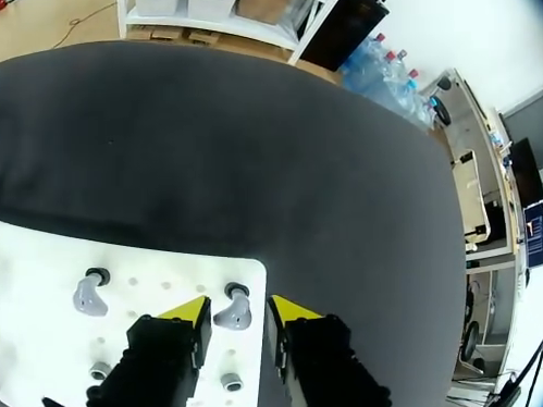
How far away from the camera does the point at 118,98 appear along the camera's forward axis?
0.13 m

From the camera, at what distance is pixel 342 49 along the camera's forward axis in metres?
1.28

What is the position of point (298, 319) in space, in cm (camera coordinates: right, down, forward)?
(1.2, 4.8, 8.7)

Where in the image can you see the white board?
(24, 278)

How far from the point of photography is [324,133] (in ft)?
0.64

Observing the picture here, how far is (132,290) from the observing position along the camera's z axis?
0.333 ft

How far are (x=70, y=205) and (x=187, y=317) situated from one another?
104mm

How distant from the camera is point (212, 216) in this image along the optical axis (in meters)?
0.14

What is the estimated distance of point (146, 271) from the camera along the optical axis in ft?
0.35

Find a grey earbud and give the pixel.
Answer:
(235, 310)

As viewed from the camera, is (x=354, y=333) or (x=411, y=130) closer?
(x=354, y=333)

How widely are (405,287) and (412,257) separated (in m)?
0.03

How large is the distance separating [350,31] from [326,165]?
59.56 inches

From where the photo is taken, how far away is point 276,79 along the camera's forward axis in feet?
0.64

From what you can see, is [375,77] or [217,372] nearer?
[217,372]

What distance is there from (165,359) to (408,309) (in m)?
0.22

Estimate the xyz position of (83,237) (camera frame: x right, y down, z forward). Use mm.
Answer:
(-111, 19, 102)

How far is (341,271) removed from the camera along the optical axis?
163 millimetres

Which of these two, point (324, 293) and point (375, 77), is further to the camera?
point (375, 77)
